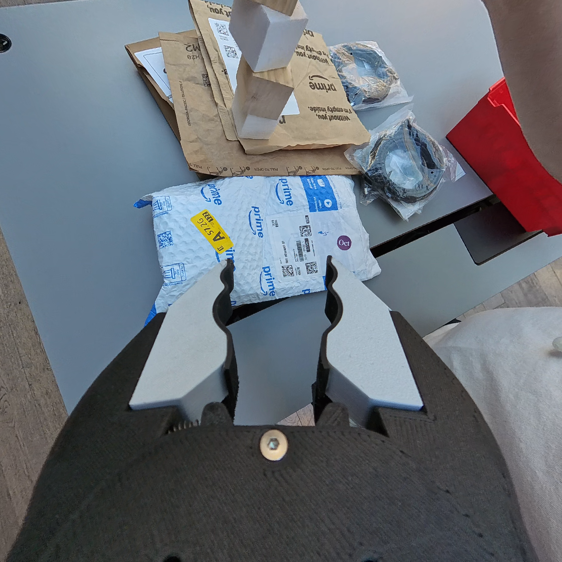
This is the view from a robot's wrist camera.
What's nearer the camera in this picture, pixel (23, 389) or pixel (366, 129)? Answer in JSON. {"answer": "pixel (366, 129)"}
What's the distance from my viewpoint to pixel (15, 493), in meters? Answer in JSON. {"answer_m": 0.929}
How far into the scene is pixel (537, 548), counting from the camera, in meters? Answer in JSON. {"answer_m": 0.167}
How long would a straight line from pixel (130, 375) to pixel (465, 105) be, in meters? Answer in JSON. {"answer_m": 0.763}
